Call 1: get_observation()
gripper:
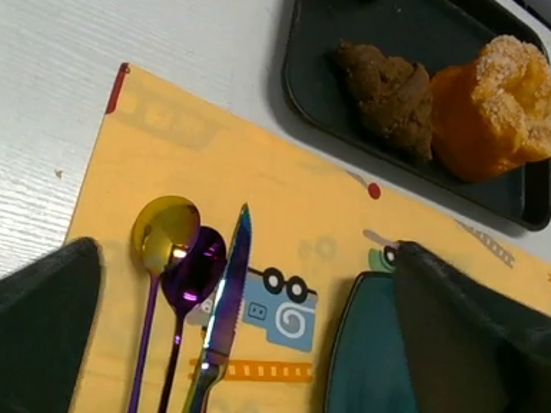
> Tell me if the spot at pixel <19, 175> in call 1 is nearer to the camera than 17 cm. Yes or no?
no
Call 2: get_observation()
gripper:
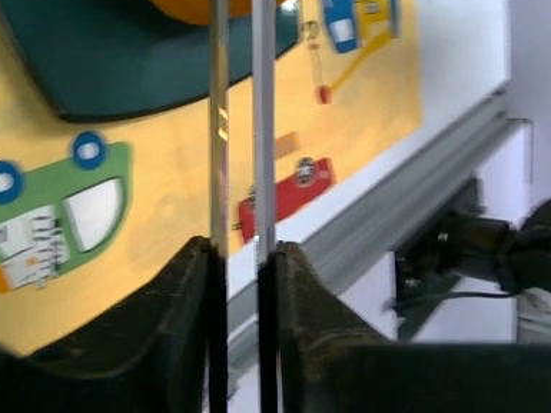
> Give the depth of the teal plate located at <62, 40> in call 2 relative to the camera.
21 cm
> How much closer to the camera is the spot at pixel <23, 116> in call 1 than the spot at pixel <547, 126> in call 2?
43 cm
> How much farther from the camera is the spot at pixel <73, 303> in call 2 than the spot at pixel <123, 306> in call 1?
14 cm
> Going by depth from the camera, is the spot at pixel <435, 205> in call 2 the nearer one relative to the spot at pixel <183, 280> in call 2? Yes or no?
no
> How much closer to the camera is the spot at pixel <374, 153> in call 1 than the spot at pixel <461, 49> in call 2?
13 cm
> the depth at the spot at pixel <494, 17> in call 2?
64 cm
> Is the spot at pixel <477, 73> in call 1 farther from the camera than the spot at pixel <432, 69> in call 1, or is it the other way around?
the spot at pixel <432, 69> in call 1
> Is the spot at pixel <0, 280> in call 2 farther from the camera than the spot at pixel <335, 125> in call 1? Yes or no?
no
